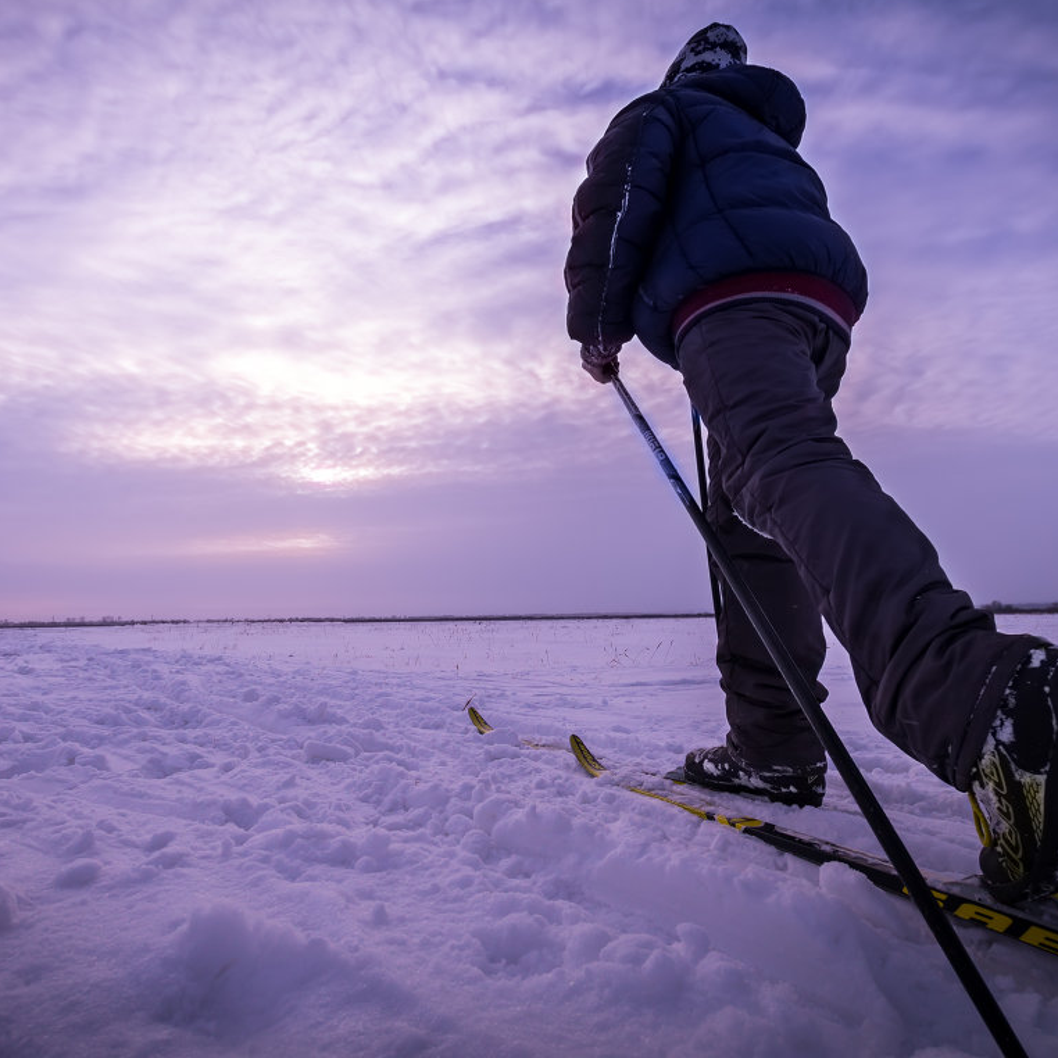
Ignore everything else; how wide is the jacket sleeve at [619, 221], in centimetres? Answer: 16 centimetres
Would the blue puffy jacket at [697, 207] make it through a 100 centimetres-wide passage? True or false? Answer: true
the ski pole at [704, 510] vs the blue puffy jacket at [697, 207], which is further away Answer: the ski pole
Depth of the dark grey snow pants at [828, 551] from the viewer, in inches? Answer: 40 inches
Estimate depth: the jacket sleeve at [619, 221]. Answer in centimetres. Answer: 139 centimetres
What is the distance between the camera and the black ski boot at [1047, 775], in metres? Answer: 0.84 metres
